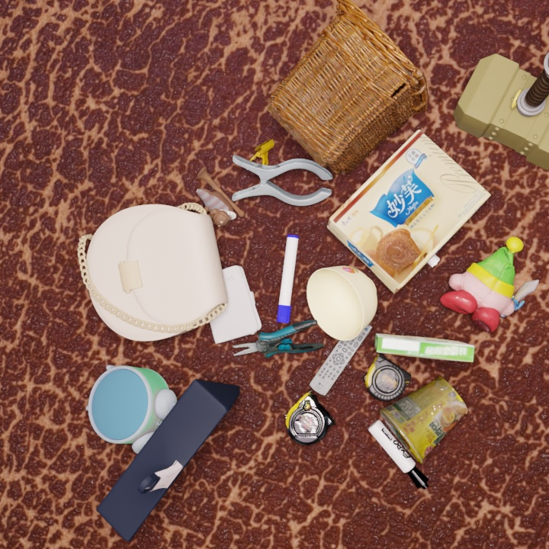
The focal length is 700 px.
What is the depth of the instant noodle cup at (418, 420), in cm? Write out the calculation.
Edges: (397, 439), (455, 389)
Physical span across the view: about 11.6 cm
Apparent span = sqrt((455 - 397)^2 + (439 - 389)^2) = 77 px
Distance = focal length * physical span / apparent span = 700 * 11.6 / 77 = 105.5 cm
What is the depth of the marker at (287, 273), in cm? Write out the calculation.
Edges: (293, 234), (282, 324)
Physical span across the view: about 14.6 cm
Apparent span = sqrt((293 - 282)^2 + (324 - 234)^2) = 91 px
Distance = focal length * physical span / apparent span = 700 * 14.6 / 91 = 112.3 cm
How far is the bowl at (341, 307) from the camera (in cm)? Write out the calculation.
Edges: (341, 266), (341, 340)
Physical span across the view: about 11.6 cm
Apparent span = 340 - 266 = 74 px
Distance = focal length * physical span / apparent span = 700 * 11.6 / 74 = 109.7 cm
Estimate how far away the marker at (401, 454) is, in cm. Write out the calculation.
Edges: (373, 423), (427, 488)
Physical span across the view: about 13.2 cm
Apparent span = sqrt((427 - 373)^2 + (488 - 423)^2) = 85 px
Distance = focal length * physical span / apparent span = 700 * 13.2 / 85 = 108.7 cm
